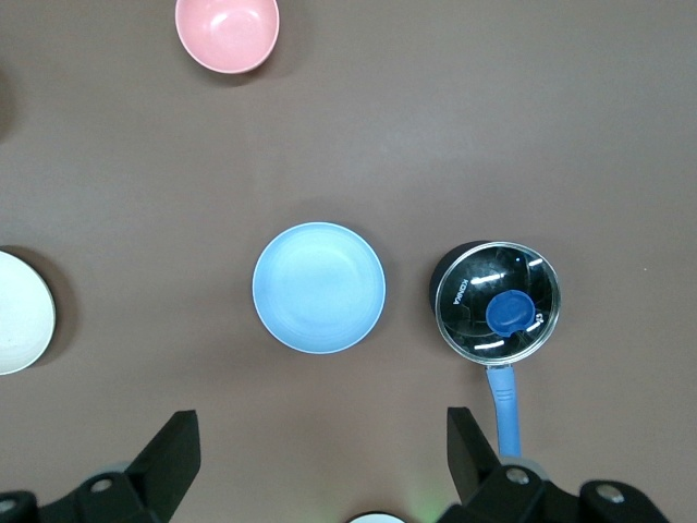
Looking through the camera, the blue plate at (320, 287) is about sixty-six centimetres away.
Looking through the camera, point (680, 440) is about sixty-nine centimetres away.
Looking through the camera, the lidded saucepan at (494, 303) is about fifty-five centimetres away.
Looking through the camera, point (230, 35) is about sixty-one centimetres away.
